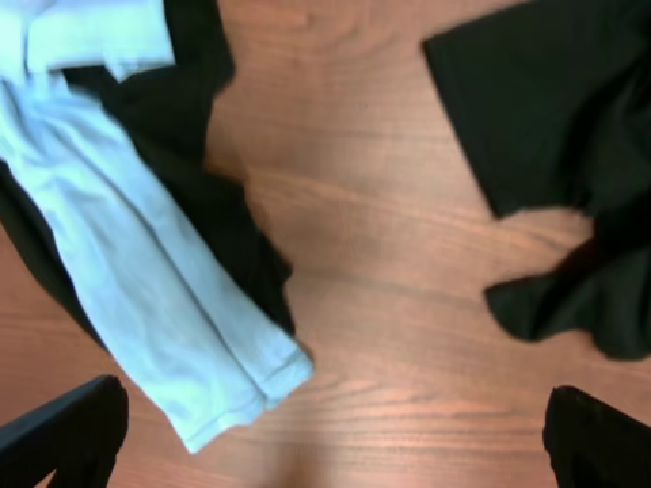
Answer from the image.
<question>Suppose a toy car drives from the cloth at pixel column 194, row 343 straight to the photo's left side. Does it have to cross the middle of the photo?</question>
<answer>No</answer>
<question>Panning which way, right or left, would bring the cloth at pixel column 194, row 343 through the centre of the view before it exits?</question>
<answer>Left</answer>
